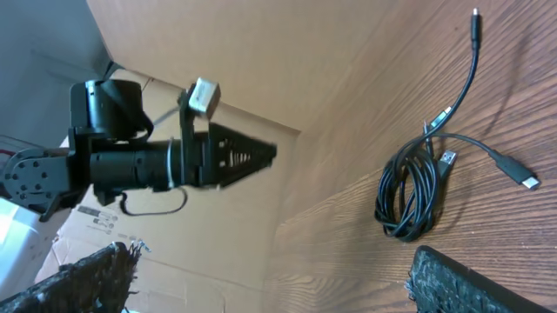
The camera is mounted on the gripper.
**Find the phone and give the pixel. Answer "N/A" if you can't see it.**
N/A

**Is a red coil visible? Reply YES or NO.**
NO

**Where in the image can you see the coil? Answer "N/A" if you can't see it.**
(382, 204)

